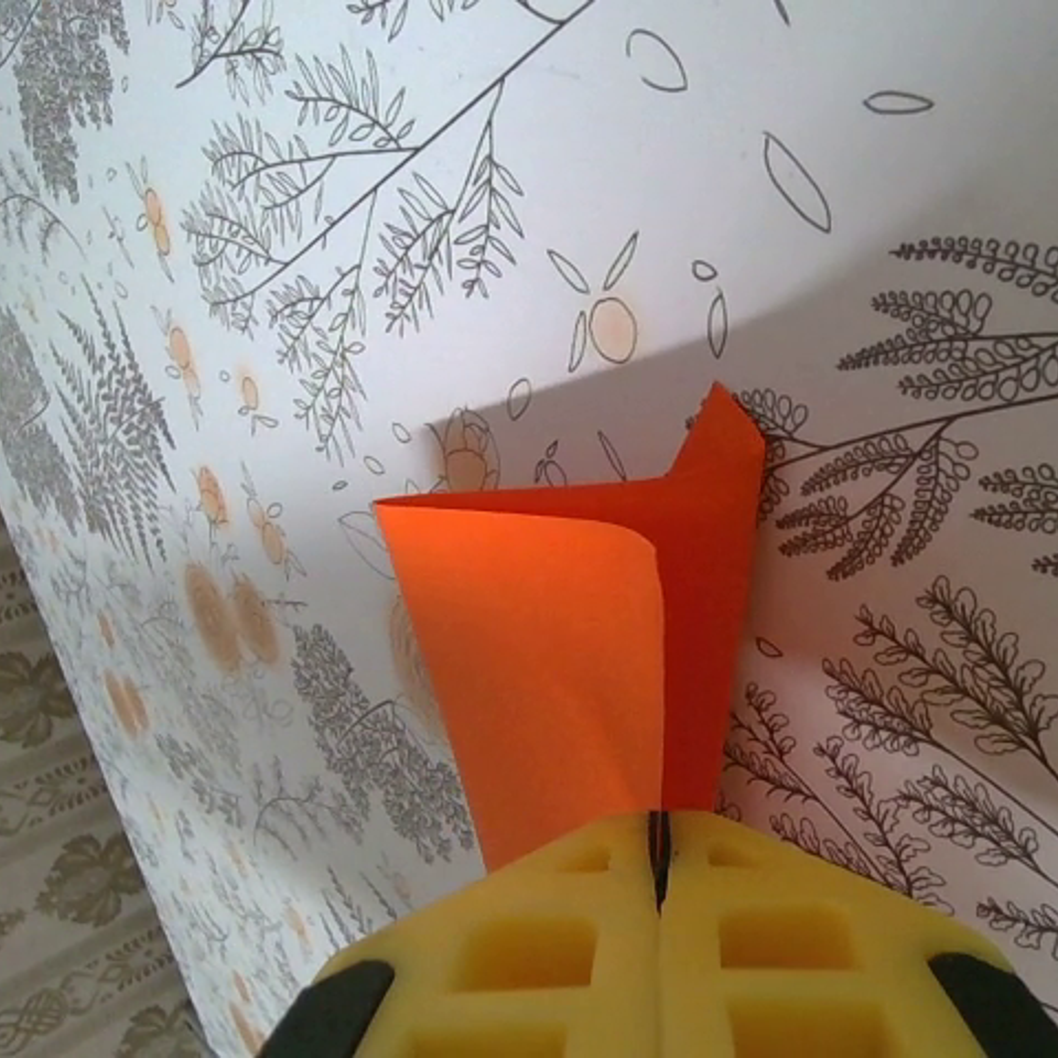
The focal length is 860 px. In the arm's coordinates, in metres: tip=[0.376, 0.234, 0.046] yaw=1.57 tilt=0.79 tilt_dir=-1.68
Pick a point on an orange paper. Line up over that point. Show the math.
Orange paper: pixel (576, 611)
Going straight down, the gripper lands at: (828, 732)
Error right in the picture ≈ -0.031 m
Error up in the picture ≈ 0.013 m
Picture right, in the arm's axes = (cos(yaw), sin(yaw)) = (cos(1.57), sin(1.57)) = (0.001, 1.000)
Picture up, in the arm's axes = (-sin(yaw), cos(yaw)) = (-1.000, 0.001)
Move = error right × picture right + error up × picture up = -0.031 × (0.001, 1.000) + 0.013 × (-1.000, 0.001) = (-0.013, -0.031) m
Goal = tip + move = (0.376, 0.234) + (-0.013, -0.031) = (0.363, 0.203) m
Distance to move = √((-0.013)² + (-0.031)²) = 0.034 m
Already lined up (within 0.02 m)? 0.034 ≥ 0.02, so no
